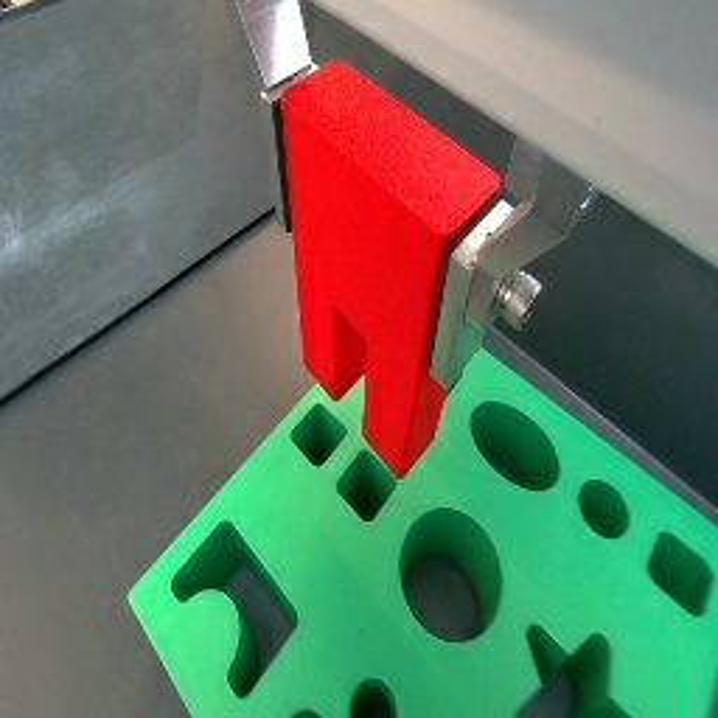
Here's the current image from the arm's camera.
Prompt: Is the spot at pixel (618, 405) set back farther from the camera than the spot at pixel (452, 509)?
(A) Yes
(B) No
Response: A

Prompt: Assess if the spot at pixel (652, 427) is at a larger distance from the camera than the spot at pixel (63, 93).
(A) Yes
(B) No
Response: B

Prompt: Is the spot at pixel (682, 452) further away from the camera than the spot at pixel (312, 186)?
(A) No
(B) Yes
Response: B

